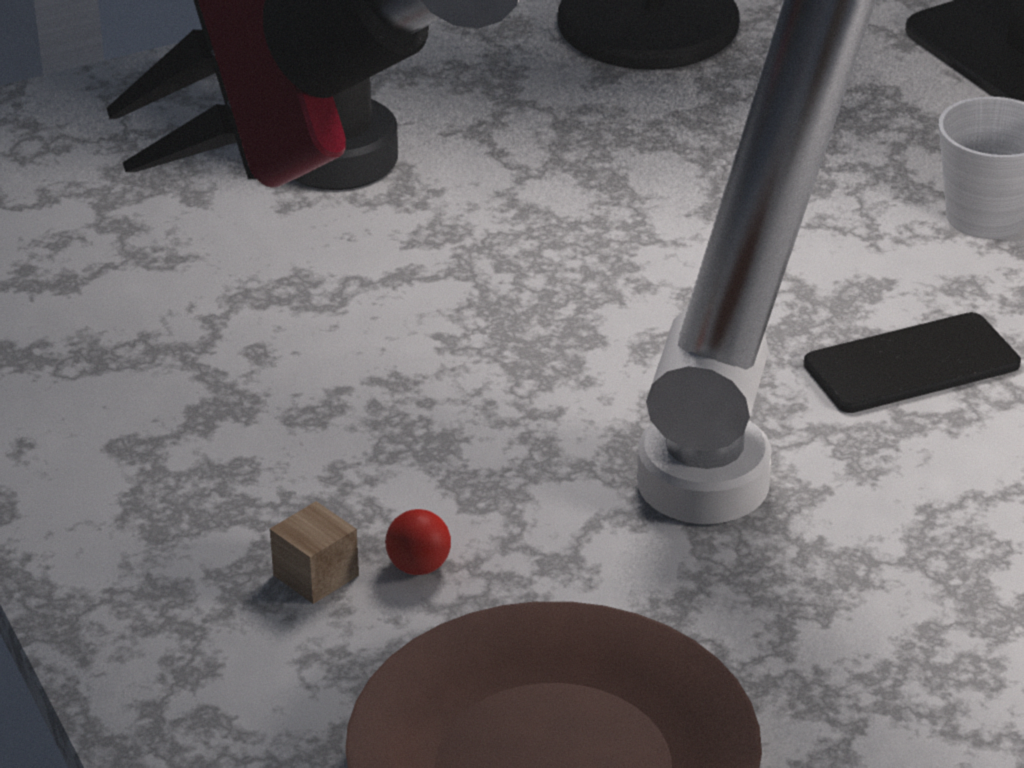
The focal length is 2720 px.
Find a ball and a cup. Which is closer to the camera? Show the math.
Ball: at (418, 542), depth: about 170.4 cm
Cup: at (984, 166), depth: about 198.4 cm
Comparison: 170.4 < 198.4
Closer to the camera: ball
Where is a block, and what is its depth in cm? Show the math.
Position in the image: (314, 552)
Opposite edges: (292, 515), (336, 588)
Size in the image = sqrt((336 - 292)^2 + (588 - 515)^2) = 85 px
Actual size: about 5.4 cm
Distance from the camera = focal length * actual size / size in the image = 2720 * 5.4 / 85 = 172.8 cm
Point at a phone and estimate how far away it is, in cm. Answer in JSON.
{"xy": [911, 362], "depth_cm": 189.6}
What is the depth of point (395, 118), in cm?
211.7
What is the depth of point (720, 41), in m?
2.245
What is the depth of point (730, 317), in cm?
168.3
